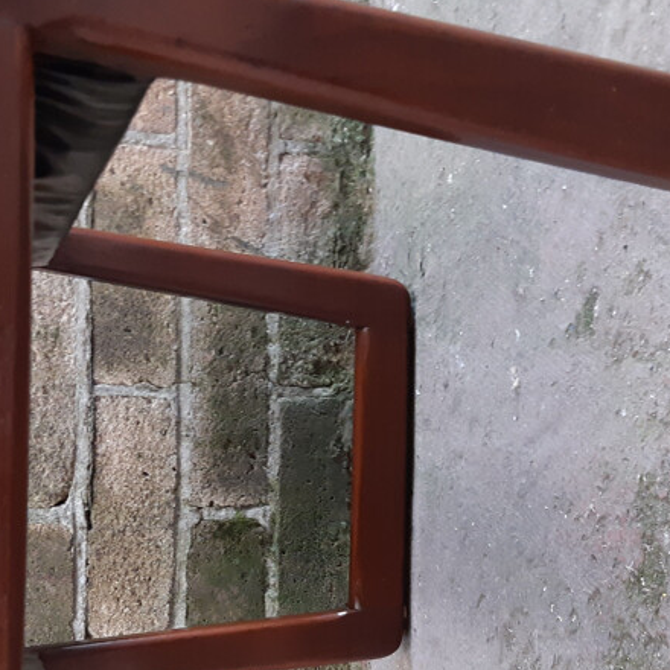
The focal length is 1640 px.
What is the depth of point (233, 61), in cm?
59.1
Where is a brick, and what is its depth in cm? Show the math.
Location: (133, 518)
Edge pixels: (124, 634), (136, 399)
Apparent span = sqrt((136 - 124)^2 + (634 - 399)^2) = 235 px
Physical span: about 19.0 cm
Depth = focal length * physical span / apparent span = 1640 * 19.0 / 235 = 132.6 cm
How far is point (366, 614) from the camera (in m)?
1.205
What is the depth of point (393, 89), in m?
0.612
